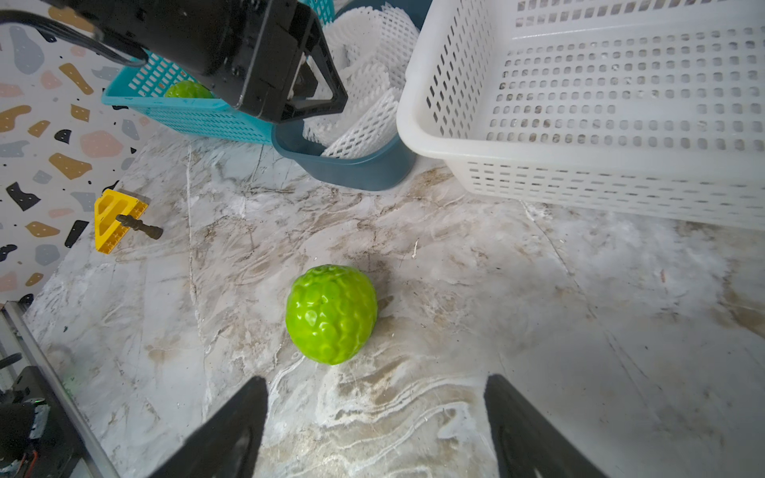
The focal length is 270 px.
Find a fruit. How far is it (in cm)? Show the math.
Location: (333, 297)
Endpoints: (286, 310), (376, 319)
Size in pixels = sqrt((376 - 286)^2 + (319 - 310)^2) = 90 px
Physical size ≈ 6.9 cm
Distance = focal length * physical size / size in pixels = 270 * 6.9 / 90 = 20.7 cm
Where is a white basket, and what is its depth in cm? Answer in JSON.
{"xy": [591, 103], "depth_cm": 24.4}
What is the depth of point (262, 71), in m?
0.15
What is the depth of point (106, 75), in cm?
53.4
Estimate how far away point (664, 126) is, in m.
0.22
